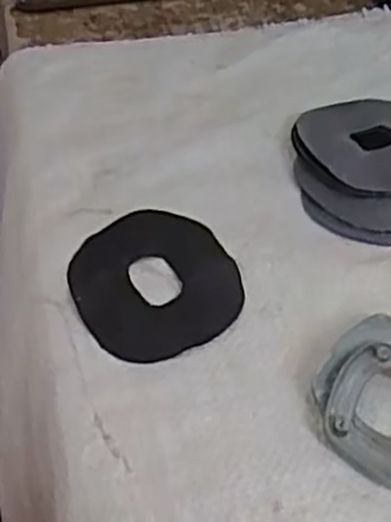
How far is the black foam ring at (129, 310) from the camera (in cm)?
36.4
